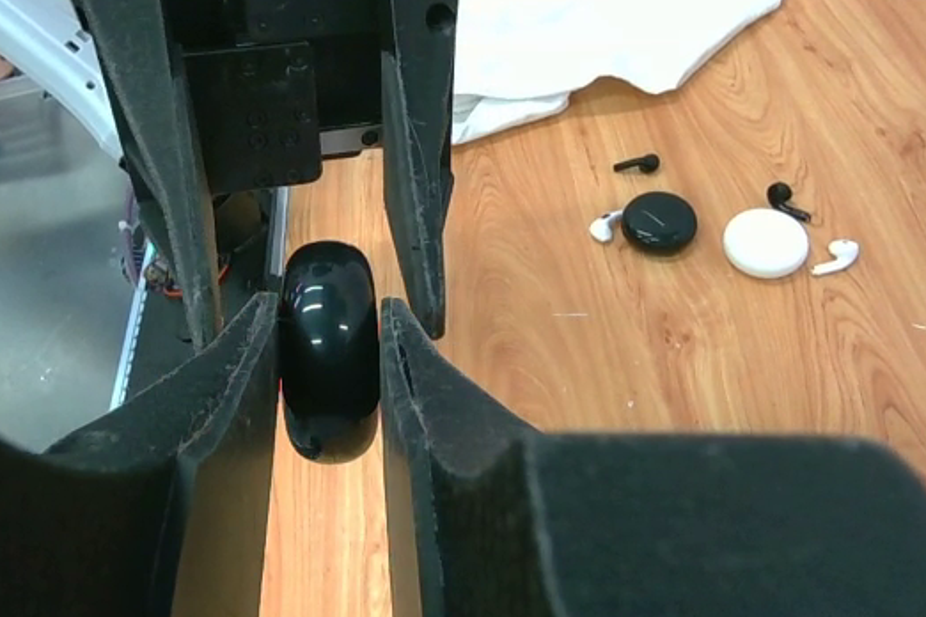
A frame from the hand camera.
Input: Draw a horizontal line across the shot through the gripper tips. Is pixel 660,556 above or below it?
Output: below
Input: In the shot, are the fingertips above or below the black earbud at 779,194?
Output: below
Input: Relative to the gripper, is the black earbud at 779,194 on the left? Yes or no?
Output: no
